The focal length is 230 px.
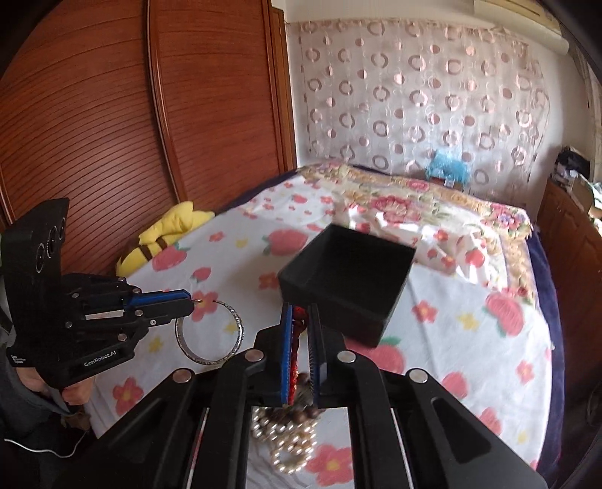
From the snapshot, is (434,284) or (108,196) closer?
(434,284)

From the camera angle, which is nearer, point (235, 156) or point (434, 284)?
point (434, 284)

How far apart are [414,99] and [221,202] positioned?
168.3 cm

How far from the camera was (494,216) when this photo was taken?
88.8 centimetres

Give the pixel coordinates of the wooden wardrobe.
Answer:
[112, 113]

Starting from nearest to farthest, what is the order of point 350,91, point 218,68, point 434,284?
point 434,284 < point 218,68 < point 350,91

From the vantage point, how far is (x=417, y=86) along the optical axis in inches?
51.74

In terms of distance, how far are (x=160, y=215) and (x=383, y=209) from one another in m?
0.990

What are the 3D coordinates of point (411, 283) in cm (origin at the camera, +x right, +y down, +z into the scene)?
(15.7, 4.2, 30.0)

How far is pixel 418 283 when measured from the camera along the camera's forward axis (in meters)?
0.297

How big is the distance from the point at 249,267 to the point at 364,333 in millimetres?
206

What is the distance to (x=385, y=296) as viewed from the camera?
277 mm

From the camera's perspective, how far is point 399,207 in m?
1.041

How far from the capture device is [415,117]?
1497 millimetres

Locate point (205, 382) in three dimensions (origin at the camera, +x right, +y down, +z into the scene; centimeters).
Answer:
(-3.4, 4.6, 6.9)

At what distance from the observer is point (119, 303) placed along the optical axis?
150 millimetres

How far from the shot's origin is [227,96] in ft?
2.831

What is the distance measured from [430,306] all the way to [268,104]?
127.5cm
